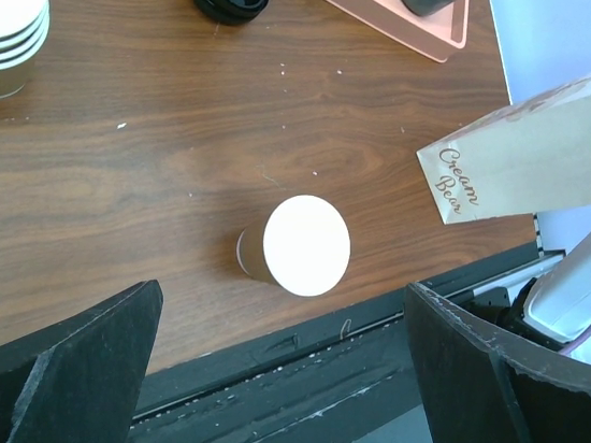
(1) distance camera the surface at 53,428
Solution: 8.5 centimeters
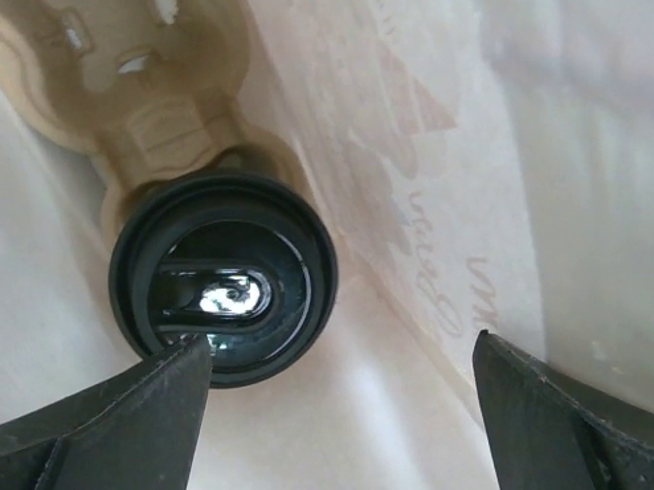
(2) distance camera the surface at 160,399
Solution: 10.6 centimeters
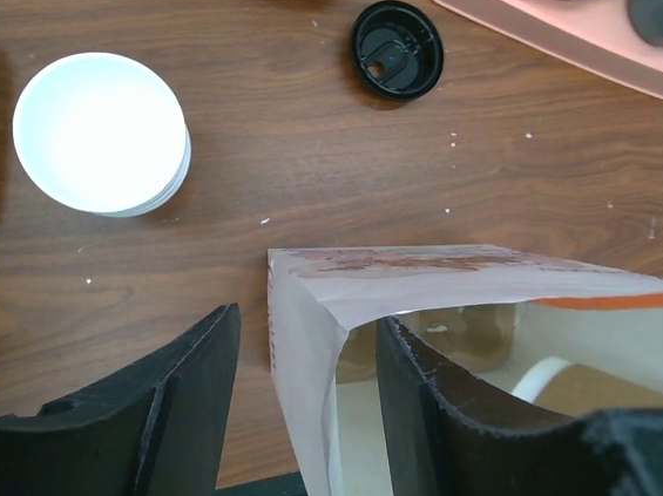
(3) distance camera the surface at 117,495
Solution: 6.2 centimeters
